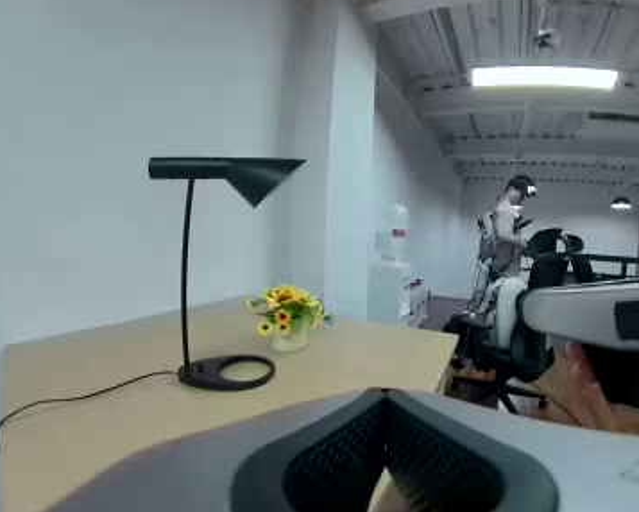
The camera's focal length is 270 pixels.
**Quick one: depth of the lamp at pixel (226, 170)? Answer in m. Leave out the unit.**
0.51

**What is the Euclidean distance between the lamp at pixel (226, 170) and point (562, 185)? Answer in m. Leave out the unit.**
6.11

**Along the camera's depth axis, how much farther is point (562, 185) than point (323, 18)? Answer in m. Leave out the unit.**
2.50

